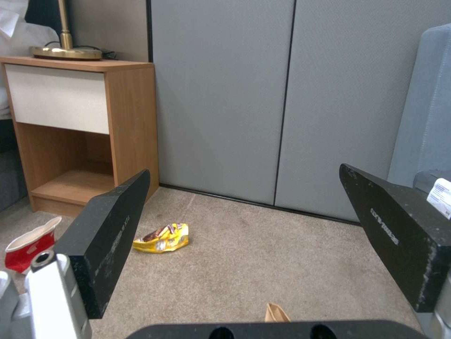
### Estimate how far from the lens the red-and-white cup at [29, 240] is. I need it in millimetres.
About 642 millimetres

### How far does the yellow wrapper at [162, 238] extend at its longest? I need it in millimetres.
About 163 millimetres

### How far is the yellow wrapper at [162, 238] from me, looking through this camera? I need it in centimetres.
About 74.0 centimetres

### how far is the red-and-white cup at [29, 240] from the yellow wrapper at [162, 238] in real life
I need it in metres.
About 0.366 metres

